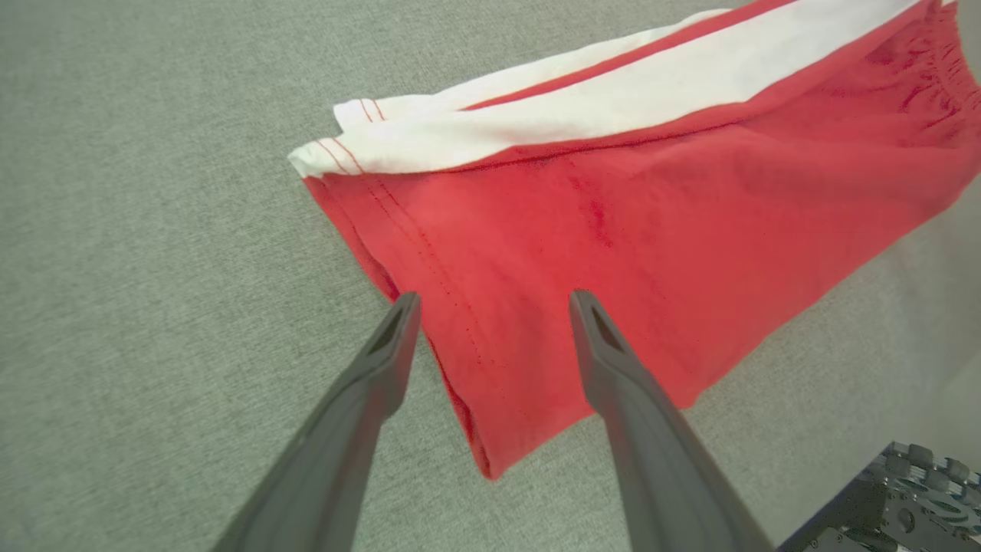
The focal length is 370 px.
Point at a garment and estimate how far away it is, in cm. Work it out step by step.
Pixel: (686, 179)
Edge pixels: (610, 46), (730, 368)
Size in the image = sqrt((730 - 610)^2 + (368 - 46)^2) = 344 px
True size ≈ 15.9 cm
Distance from the camera = focal length * true size / size in the image = 370 * 15.9 / 344 = 17.1 cm
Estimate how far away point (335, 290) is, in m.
0.14
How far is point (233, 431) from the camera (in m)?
0.13
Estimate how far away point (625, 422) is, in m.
0.07
